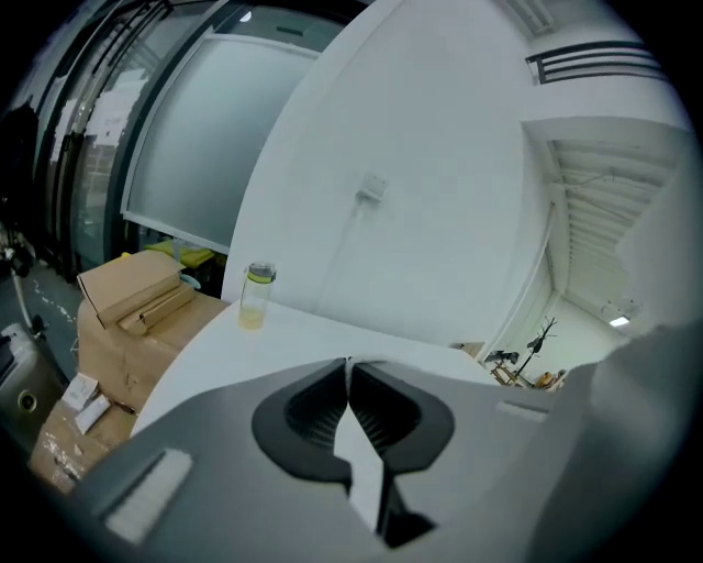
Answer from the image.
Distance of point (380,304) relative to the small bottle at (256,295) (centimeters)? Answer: 51 cm
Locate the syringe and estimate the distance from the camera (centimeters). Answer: syringe not visible
